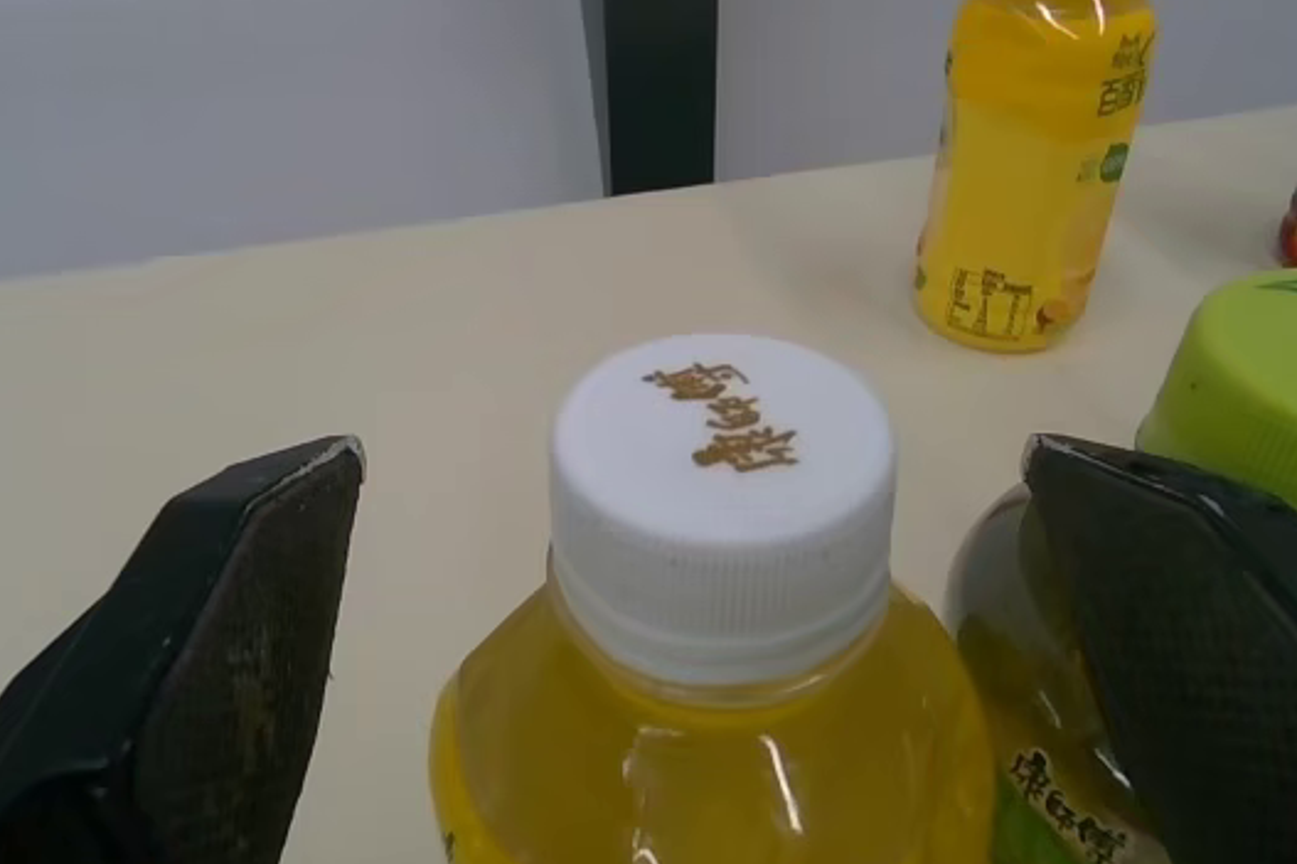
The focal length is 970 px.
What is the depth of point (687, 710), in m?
0.083
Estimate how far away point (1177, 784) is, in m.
0.075
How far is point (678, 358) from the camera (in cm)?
8.8
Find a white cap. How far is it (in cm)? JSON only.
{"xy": [724, 466], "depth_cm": 7.6}
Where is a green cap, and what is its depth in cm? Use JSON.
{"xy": [1278, 400], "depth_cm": 8.4}
